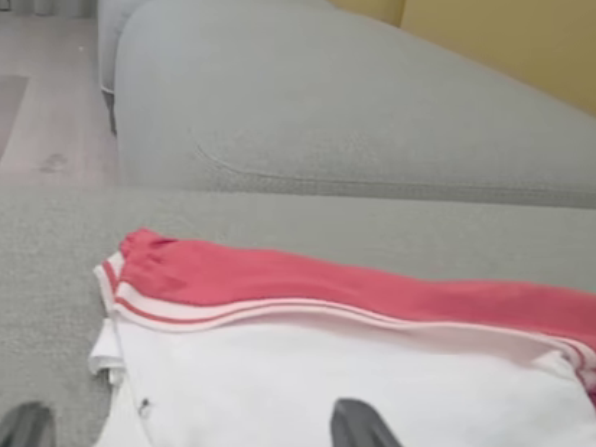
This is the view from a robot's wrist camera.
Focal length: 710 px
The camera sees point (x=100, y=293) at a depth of 28.6 cm.
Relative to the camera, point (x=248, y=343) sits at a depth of 24.9 cm.
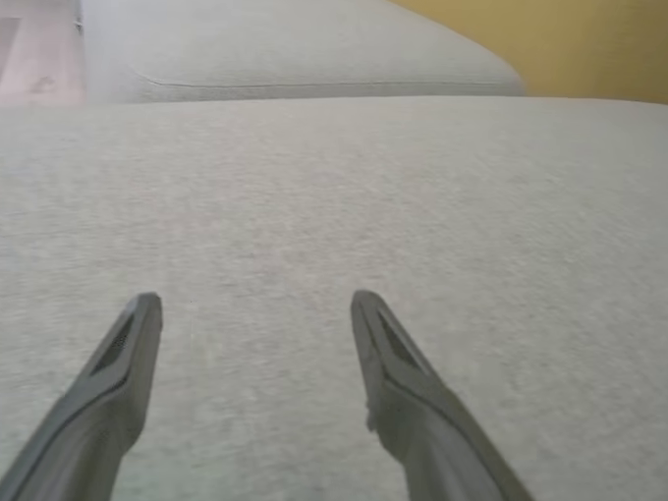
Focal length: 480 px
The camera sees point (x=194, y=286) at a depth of 16.8 cm.
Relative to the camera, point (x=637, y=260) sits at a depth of 23.8 cm.
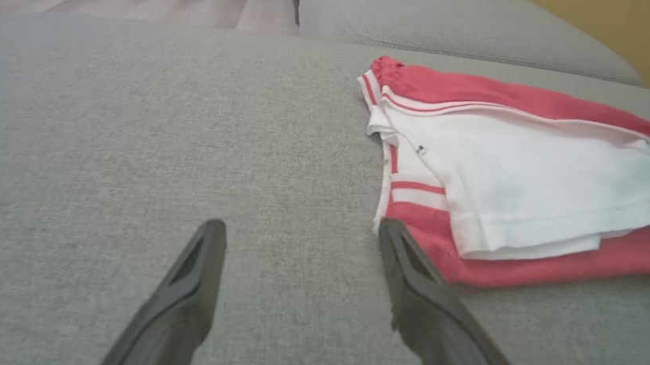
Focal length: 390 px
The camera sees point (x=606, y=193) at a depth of 21.1 cm.
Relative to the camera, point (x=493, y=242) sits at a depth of 17.7 cm.
